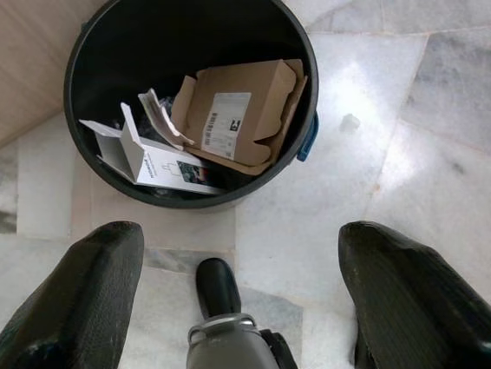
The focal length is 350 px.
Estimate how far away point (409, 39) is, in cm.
70.4
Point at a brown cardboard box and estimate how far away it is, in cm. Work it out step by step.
Position in the image: (235, 110)
Opposite edges: (214, 161), (250, 63)
Size in the image = √((250 - 214)² + (161 - 63)²) = 104 px
True size ≈ 14.3 cm
Depth = focal length · true size / size in the image = 350 · 14.3 / 104 = 48.1 cm
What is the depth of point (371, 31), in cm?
71.0
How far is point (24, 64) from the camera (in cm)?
49.8
